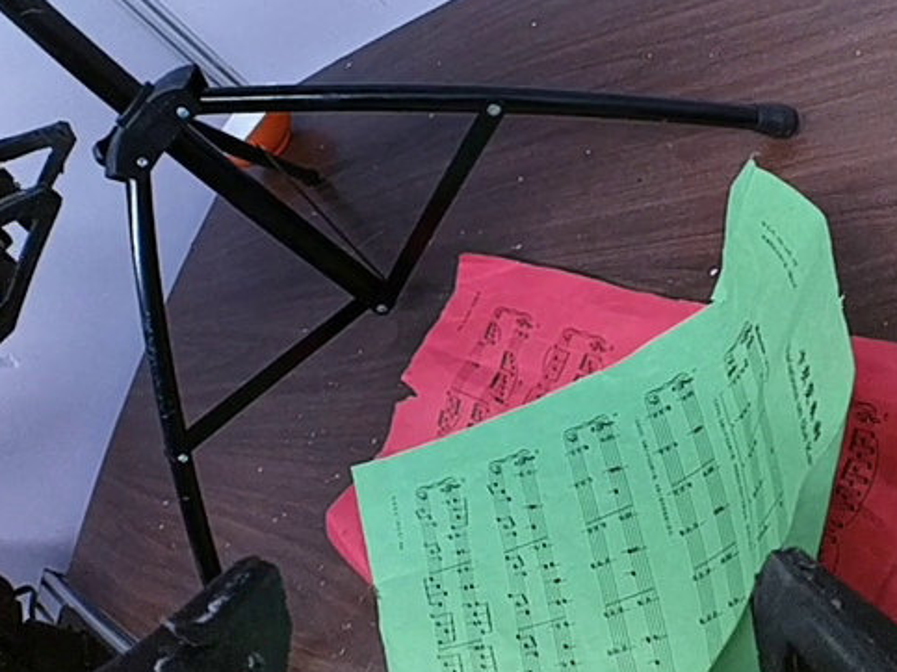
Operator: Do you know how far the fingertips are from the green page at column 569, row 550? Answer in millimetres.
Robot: 181 mm.
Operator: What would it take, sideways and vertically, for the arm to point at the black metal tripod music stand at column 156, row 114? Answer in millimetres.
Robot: Left by 168 mm and up by 47 mm.
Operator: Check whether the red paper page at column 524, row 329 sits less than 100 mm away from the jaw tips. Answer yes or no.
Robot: No.
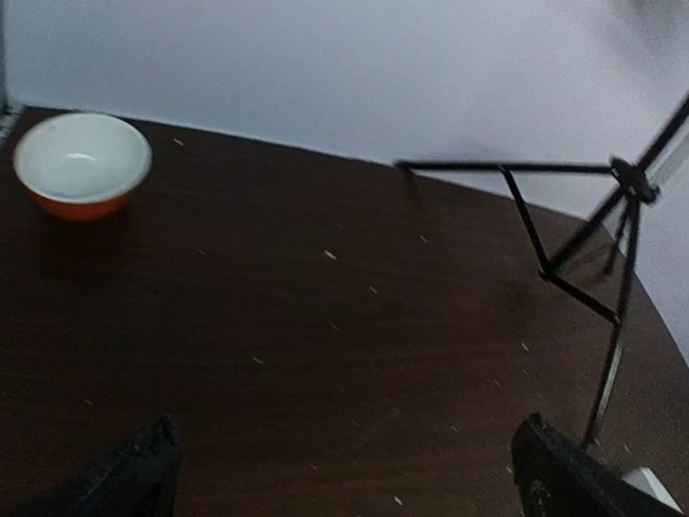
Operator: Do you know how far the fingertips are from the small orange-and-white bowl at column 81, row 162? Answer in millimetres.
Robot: 348 mm.
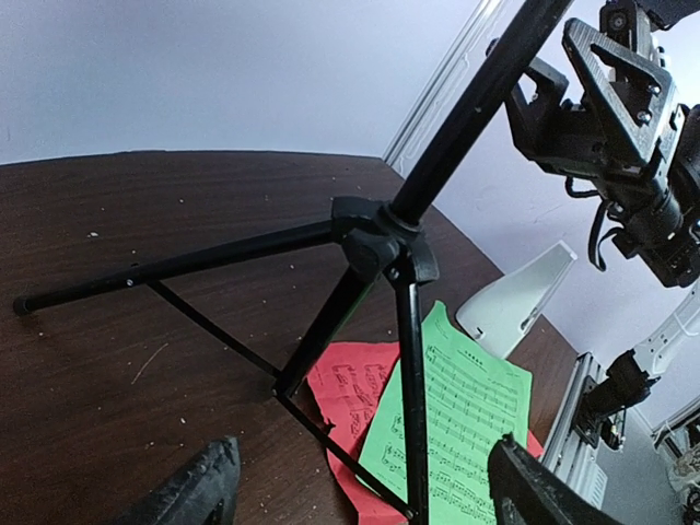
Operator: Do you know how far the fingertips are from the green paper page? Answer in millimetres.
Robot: 410 mm.
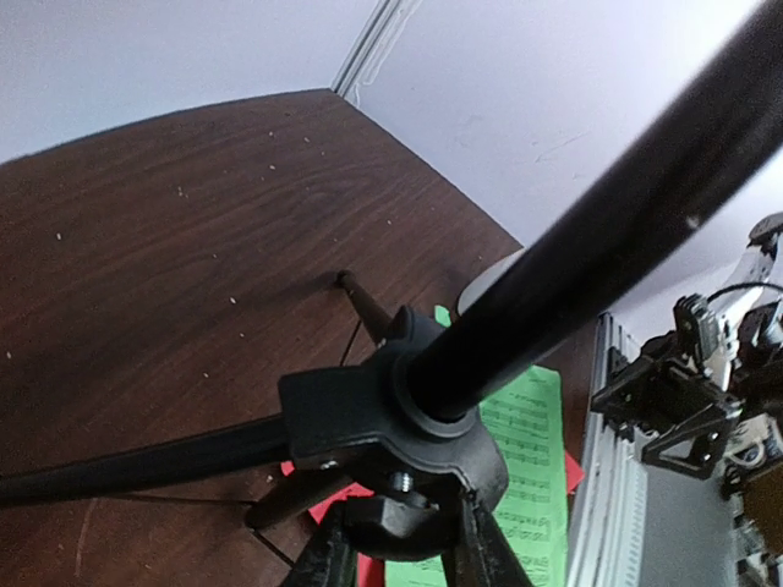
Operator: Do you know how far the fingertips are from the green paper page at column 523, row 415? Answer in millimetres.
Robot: 379 mm.
